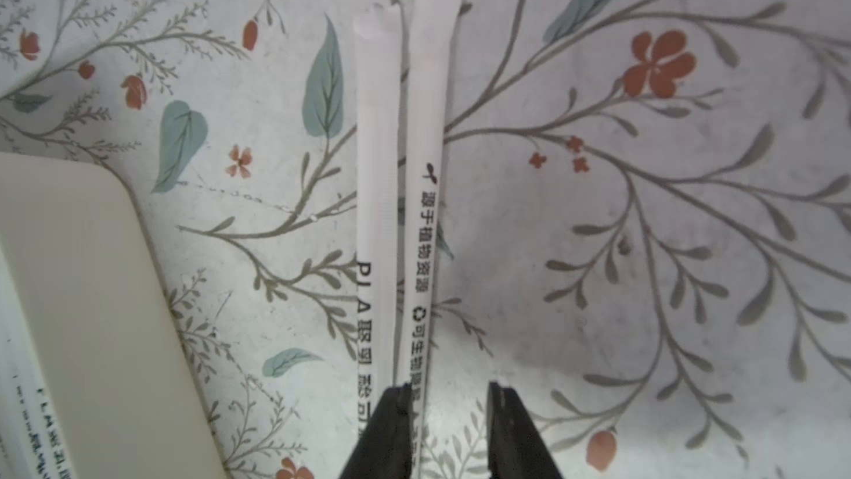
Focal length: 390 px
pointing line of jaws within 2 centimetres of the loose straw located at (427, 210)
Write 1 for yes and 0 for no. 0
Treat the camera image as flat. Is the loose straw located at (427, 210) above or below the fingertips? In the camera image, the loose straw located at (427, 210) is above the fingertips.
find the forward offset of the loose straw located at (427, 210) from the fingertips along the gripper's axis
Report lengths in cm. Around 3.5 centimetres to go.
